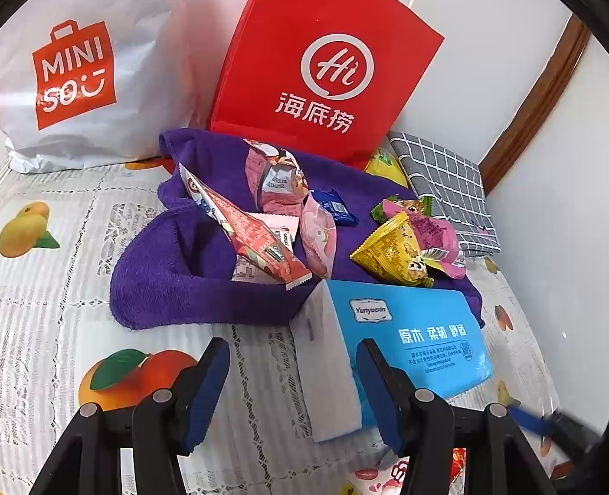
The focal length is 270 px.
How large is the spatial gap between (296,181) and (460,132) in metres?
0.526

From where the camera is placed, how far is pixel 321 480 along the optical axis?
116 millimetres

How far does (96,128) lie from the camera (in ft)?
0.570

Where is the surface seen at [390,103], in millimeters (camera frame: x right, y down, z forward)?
(110, -187, 296)

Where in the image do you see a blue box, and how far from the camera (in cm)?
(410, 338), 14.3 cm

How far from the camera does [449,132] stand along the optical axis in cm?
50.2

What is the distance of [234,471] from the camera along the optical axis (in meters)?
0.104

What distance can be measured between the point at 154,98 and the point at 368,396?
28.0 centimetres

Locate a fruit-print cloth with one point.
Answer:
(28, 303)

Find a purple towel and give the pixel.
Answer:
(158,273)

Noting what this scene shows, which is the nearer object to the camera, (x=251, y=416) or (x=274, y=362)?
(x=251, y=416)

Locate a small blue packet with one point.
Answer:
(335, 208)

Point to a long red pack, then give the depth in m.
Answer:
[253, 238], 0.176 m

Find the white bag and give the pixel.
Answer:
(80, 69)

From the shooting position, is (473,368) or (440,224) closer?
(473,368)

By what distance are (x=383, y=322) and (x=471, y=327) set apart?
10.2 centimetres

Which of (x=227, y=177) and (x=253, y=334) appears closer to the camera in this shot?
(x=253, y=334)

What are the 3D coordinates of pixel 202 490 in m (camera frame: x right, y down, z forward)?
(-0.053, 0.126, 0.088)

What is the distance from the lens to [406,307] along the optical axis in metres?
0.160

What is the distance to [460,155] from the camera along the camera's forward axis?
565 mm

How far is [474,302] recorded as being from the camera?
26.5 cm

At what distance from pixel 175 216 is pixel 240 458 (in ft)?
0.510

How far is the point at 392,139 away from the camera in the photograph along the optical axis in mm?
421
